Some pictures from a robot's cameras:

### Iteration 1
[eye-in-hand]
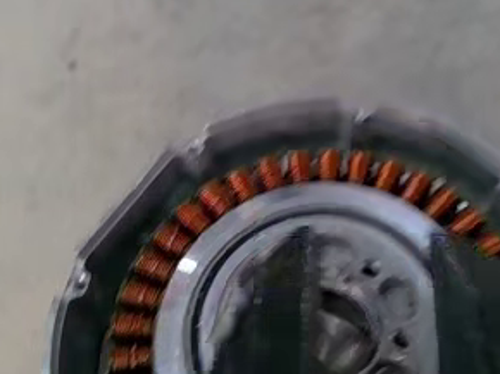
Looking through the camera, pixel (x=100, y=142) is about 173 mm away.
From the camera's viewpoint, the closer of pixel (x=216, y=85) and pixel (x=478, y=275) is pixel (x=478, y=275).
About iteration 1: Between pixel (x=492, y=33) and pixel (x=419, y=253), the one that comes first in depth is pixel (x=419, y=253).
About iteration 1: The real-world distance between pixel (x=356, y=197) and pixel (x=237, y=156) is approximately 27 mm.

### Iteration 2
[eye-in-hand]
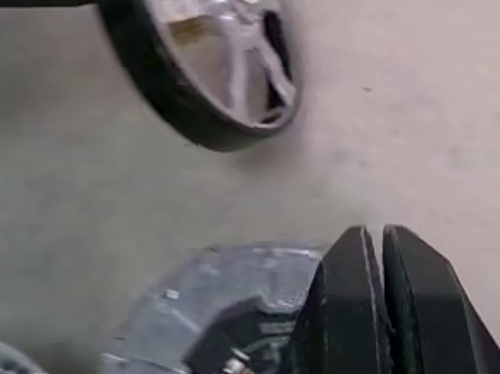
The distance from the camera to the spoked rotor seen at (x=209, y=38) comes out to 216 mm.

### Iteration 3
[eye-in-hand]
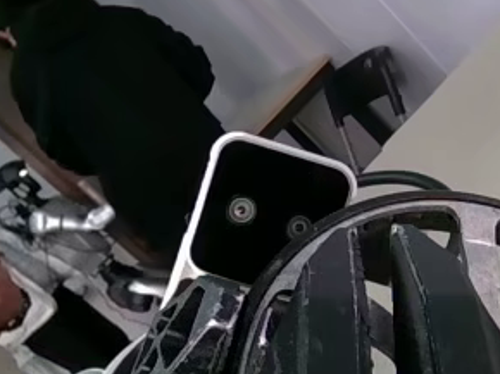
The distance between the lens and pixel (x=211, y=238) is 194 mm.
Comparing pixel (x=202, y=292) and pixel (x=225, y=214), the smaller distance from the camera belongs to pixel (x=202, y=292).
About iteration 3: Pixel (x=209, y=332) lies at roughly 122 mm from the camera.
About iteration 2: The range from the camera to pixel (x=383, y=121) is 228 mm.
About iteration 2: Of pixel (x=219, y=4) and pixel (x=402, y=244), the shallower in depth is pixel (x=402, y=244).
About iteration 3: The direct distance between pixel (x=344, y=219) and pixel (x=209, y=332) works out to 37 mm.
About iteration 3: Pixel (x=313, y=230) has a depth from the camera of 111 mm.
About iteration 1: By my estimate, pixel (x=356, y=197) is 129 mm from the camera.
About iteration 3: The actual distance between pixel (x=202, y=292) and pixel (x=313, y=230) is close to 49 mm.
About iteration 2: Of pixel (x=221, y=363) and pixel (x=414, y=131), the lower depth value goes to pixel (x=221, y=363).
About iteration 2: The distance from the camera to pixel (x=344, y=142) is 223 mm.
